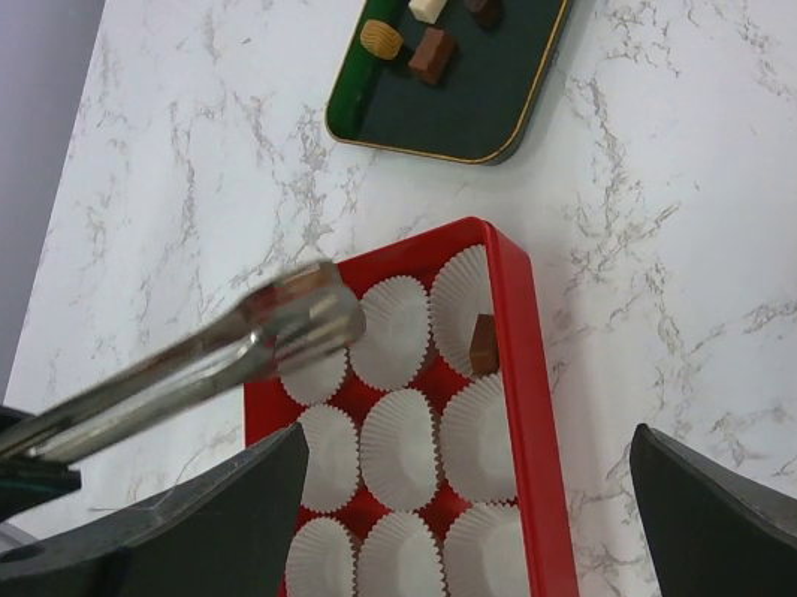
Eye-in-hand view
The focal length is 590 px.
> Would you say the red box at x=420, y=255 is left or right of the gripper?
Left.
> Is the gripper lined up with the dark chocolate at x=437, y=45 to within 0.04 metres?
No.
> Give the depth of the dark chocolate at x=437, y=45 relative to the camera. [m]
0.433 metres.
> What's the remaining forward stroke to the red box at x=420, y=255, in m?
0.221 metres.
